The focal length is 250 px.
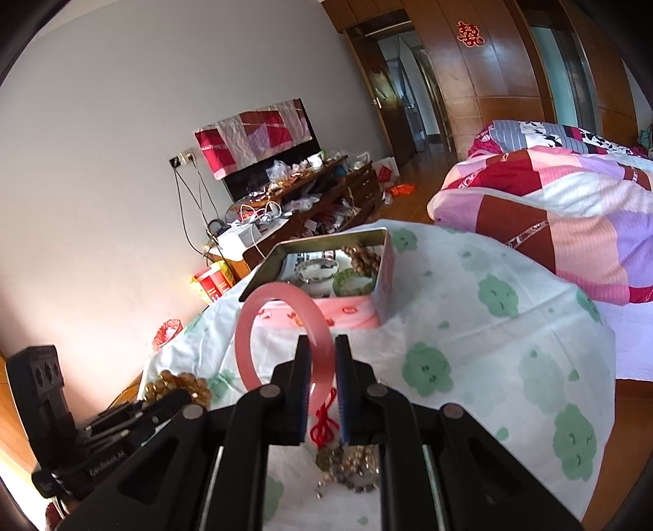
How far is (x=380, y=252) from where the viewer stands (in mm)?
377

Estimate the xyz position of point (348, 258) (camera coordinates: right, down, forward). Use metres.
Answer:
(0.048, -0.032, 0.400)

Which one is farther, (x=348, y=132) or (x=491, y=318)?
(x=348, y=132)

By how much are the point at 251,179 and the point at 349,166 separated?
2.531 ft

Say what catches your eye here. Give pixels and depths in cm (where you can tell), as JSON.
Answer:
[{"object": "patchwork quilt", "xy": [571, 213]}, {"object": "open pink tin", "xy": [351, 302], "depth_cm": 26.5}, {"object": "pink bangle", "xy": [282, 323]}]

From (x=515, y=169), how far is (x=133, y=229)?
5.918ft

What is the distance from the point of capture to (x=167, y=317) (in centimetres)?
139.7

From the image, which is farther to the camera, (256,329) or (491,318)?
(256,329)

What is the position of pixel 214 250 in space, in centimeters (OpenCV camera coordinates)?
(-64.1, -17.2, 144.5)

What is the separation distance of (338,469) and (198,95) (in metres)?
1.982

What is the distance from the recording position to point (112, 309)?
112.5cm

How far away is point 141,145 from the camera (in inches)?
42.63

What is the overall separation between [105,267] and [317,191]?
1513 mm

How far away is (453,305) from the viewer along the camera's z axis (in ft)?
0.825

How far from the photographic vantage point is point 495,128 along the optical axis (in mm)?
1094

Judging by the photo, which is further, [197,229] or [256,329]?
[197,229]

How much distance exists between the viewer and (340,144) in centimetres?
222.0

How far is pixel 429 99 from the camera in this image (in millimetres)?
2876
